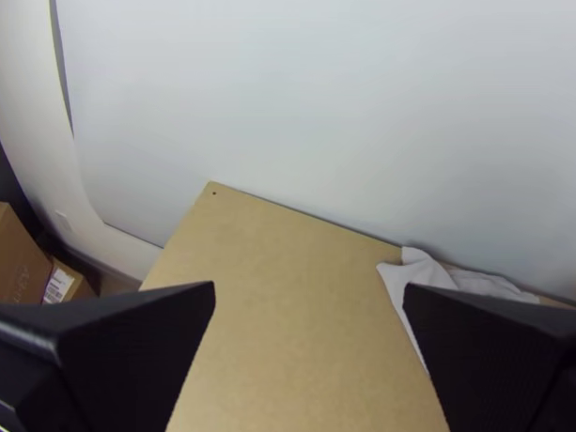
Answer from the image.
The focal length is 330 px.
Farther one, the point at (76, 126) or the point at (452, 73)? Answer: the point at (76, 126)
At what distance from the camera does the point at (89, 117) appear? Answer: 24 inches
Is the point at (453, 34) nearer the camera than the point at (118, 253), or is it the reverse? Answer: the point at (453, 34)
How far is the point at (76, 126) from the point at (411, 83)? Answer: 28 inches
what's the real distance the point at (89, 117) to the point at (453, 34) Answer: 28 inches
